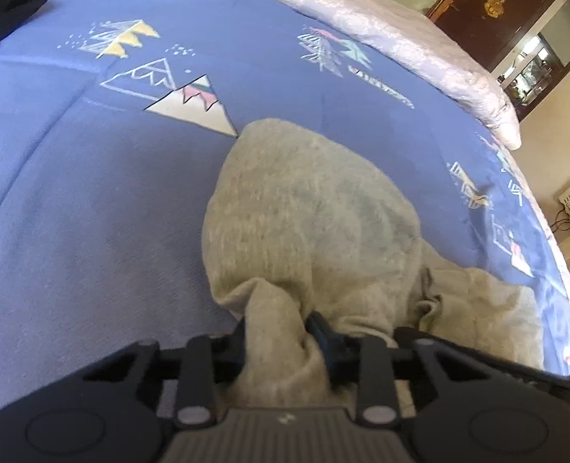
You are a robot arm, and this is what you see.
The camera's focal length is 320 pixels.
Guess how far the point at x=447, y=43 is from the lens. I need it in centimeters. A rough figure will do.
108
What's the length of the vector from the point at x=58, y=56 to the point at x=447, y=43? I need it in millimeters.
1431
